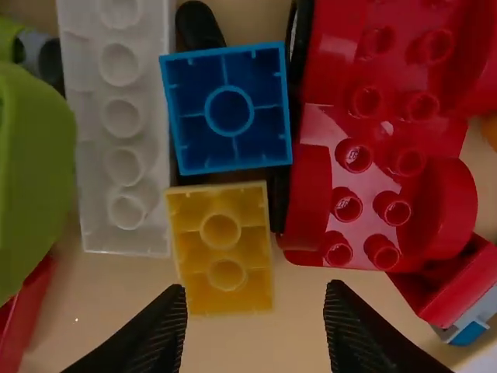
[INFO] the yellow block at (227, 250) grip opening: 3.2 cm
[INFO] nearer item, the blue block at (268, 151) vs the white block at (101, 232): The blue block
